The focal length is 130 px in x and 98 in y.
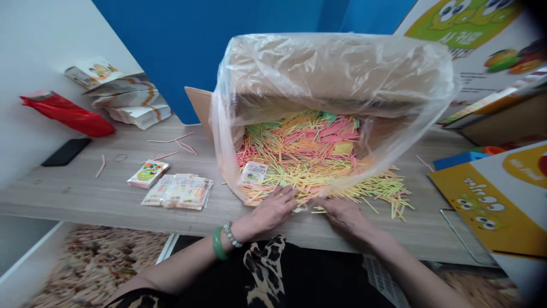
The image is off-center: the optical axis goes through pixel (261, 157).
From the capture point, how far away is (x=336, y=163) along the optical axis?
43.8 centimetres

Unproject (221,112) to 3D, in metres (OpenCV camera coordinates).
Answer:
(-0.081, -0.121, 0.271)

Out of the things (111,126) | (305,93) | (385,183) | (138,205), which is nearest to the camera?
(305,93)

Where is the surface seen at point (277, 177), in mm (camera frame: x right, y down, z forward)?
(48, 79, 409)

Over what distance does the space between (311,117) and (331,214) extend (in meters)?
0.384

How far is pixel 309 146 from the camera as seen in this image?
1.539ft

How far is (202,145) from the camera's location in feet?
1.736

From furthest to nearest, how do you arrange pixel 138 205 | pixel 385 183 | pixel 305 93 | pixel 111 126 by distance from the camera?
pixel 111 126
pixel 385 183
pixel 138 205
pixel 305 93

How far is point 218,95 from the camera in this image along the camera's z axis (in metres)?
0.262

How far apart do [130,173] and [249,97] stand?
50.7 cm

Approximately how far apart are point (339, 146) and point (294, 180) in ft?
0.759

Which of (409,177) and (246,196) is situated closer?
(246,196)

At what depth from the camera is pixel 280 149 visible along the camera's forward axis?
45.9cm

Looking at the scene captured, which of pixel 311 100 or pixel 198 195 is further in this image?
pixel 198 195

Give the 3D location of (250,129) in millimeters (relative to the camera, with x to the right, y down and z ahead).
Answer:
(-35, -126, 458)

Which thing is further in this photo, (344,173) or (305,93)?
(344,173)

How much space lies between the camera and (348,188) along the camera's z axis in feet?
1.262

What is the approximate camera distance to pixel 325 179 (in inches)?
15.42

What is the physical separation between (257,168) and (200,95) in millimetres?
282

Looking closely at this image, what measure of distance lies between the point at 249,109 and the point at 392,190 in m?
0.527

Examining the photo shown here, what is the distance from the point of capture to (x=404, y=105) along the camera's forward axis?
236 millimetres

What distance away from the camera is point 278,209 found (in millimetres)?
297

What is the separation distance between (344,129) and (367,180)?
0.766 ft
